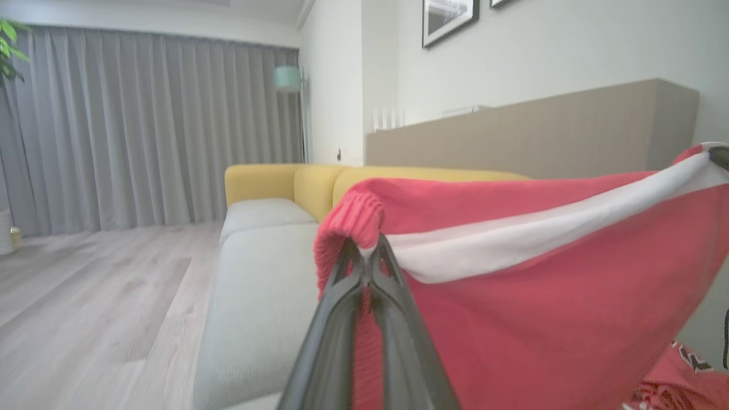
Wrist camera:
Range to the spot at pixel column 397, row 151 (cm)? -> ~153.9 cm
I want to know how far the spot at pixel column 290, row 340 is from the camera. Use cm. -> ~57.2 cm
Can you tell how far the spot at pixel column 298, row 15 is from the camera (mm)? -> ~3197 mm
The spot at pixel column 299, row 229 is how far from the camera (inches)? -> ~56.0 in
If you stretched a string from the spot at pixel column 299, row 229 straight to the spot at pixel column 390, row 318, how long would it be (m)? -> ~1.394 m
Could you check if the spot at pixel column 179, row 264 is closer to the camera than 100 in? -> yes
